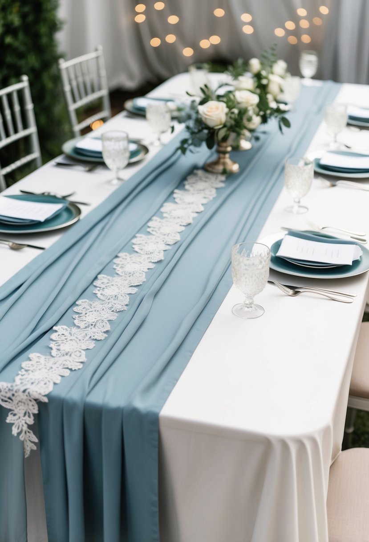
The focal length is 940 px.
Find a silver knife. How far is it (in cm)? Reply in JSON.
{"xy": [319, 290], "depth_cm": 205.9}
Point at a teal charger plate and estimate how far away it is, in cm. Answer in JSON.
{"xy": [95, 159], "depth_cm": 278.6}
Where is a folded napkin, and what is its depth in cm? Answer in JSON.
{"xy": [318, 249], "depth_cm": 216.8}
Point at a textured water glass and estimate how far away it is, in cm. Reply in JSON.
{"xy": [250, 276], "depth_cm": 192.2}
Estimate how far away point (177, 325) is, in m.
1.95
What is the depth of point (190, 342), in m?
1.90
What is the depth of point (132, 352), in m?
1.88
